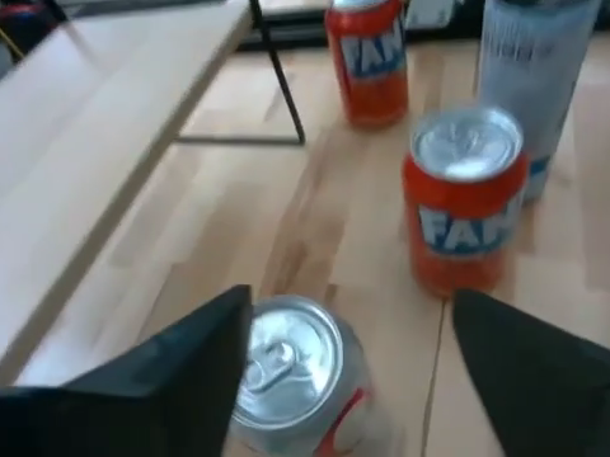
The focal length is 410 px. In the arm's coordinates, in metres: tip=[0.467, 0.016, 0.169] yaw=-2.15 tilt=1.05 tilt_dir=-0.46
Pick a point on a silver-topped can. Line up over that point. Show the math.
Silver-topped can: pixel (286, 373)
Where the gripper would land: (398, 448)
Offset right in the image ≈ -0.035 m
Offset up in the image ≈ 0.004 m
Image right, in the arm's axes = (cos(yaw), sin(yaw)) = (cos(-2.15), sin(-2.15)) = (-0.547, -0.837)
Image up, in the arm's axes = (-sin(yaw), cos(yaw)) = (0.837, -0.547)
Move = offset right × image right + offset up × image up = -0.035 × (-0.547, -0.837) + 0.004 × (0.837, -0.547) = (0.022, 0.027) m
New position = tip + move = (0.467, 0.016) + (0.022, 0.027) = (0.489, 0.043) m
Length of the move = √(0.022² + 0.027²) = 0.035 m
Lined up before moving (within 0.02 m)? 0.035 ≥ 0.02, so no
